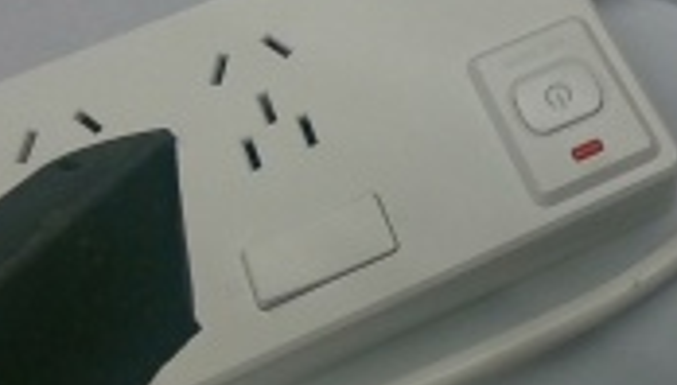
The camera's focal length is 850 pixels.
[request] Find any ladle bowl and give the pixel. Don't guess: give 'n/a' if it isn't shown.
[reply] n/a
[request] Where in the image do you see a square switch, and how far from the camera (in cm)? Don't guess: give 'n/a' if it isn't shown.
[reply] (562, 106), 17.3 cm
